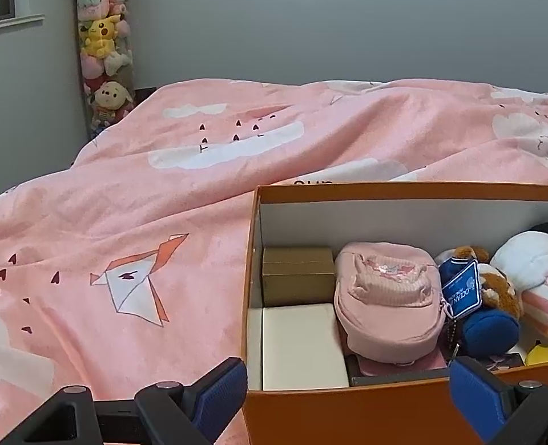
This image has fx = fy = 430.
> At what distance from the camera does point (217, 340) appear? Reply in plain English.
The range from the camera to point (217, 340) is 30.5cm.
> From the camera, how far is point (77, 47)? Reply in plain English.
Seen from the camera, point (77, 47) lies at a depth of 177.4cm.
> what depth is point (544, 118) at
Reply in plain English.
Along the camera's viewing axis, point (544, 118) is 62.6cm out.
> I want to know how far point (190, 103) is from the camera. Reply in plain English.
From the lens, point (190, 103) is about 87.9cm away.
